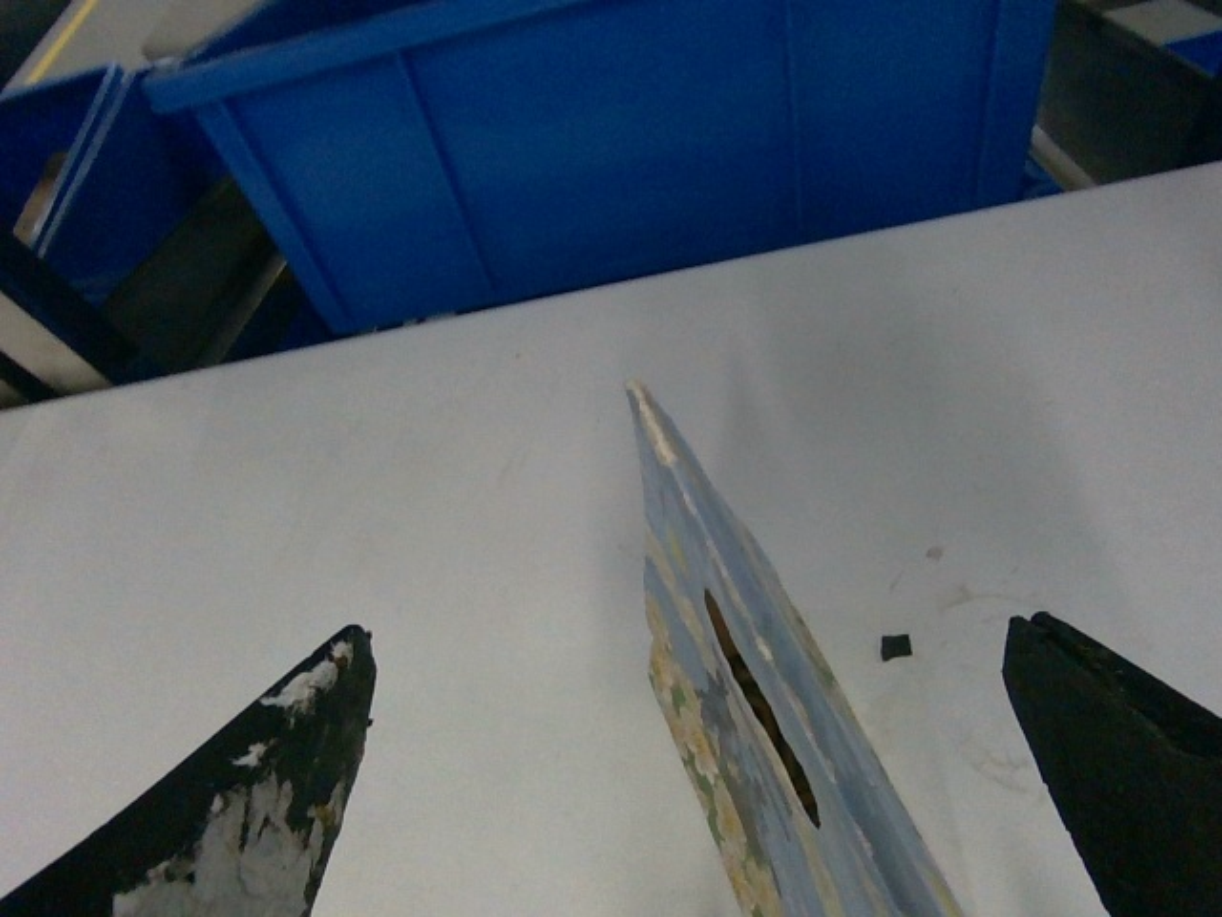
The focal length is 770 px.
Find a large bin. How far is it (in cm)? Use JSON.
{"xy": [443, 153], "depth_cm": 41.6}
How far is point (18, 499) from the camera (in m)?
0.42
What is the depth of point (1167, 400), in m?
0.30
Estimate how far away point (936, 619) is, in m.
0.27
